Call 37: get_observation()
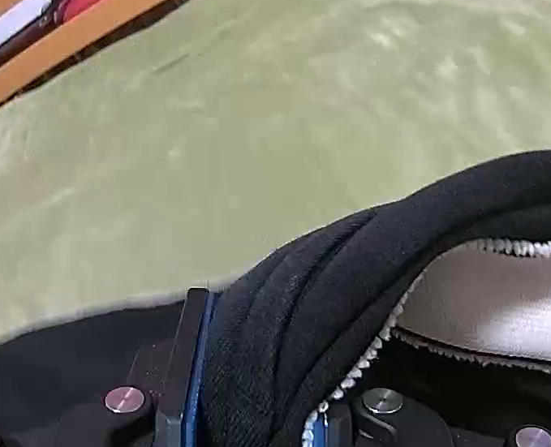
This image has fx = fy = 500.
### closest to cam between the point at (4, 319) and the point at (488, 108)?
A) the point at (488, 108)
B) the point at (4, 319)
A) the point at (488, 108)

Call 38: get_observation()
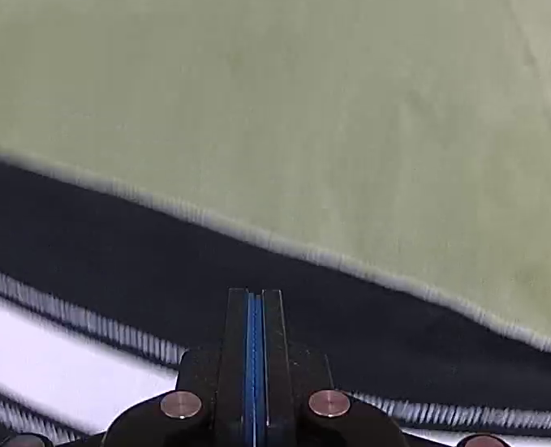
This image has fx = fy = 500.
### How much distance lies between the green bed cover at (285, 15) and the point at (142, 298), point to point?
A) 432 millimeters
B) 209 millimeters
B) 209 millimeters

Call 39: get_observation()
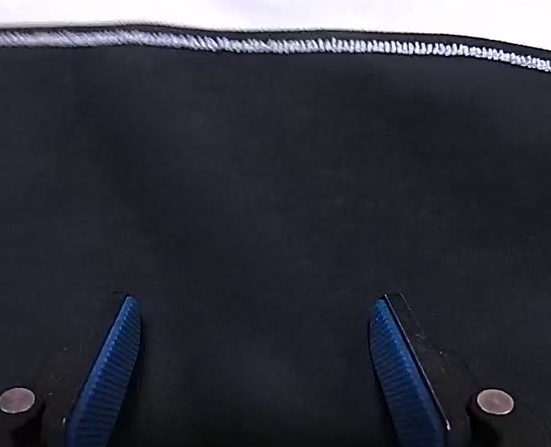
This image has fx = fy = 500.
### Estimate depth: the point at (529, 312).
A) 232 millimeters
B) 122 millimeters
B) 122 millimeters

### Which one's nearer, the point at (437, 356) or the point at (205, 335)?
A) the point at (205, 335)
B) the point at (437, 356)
B) the point at (437, 356)

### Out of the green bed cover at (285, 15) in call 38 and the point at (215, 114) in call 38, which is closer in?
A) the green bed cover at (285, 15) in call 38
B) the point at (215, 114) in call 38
B) the point at (215, 114) in call 38

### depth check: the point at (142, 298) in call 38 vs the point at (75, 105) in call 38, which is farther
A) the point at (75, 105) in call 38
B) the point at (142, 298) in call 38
A) the point at (75, 105) in call 38

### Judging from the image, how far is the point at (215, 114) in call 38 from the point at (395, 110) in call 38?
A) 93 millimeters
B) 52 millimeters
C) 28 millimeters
A) 93 millimeters

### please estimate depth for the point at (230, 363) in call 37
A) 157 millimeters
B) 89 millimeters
B) 89 millimeters

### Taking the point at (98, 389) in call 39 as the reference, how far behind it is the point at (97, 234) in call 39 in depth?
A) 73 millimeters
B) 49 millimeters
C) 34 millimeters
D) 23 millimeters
B) 49 millimeters

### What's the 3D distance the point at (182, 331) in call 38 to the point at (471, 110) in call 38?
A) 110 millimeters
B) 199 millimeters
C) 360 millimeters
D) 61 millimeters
B) 199 millimeters

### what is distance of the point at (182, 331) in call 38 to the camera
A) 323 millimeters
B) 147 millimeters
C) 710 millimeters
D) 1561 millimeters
B) 147 millimeters

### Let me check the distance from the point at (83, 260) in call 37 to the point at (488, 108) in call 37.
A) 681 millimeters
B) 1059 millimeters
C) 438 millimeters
C) 438 millimeters

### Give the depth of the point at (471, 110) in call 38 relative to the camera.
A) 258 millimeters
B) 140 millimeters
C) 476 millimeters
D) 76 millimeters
A) 258 millimeters

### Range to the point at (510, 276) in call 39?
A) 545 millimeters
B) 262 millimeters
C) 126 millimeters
C) 126 millimeters

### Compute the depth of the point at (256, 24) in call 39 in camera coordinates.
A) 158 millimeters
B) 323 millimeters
A) 158 millimeters

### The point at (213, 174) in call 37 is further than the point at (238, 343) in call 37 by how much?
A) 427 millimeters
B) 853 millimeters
A) 427 millimeters

